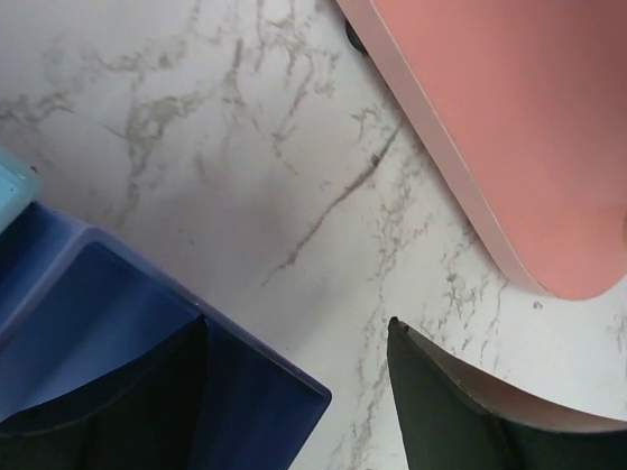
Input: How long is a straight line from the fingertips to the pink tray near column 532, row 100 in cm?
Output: About 15.9 cm
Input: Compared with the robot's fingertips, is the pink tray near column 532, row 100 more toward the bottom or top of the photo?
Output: Top
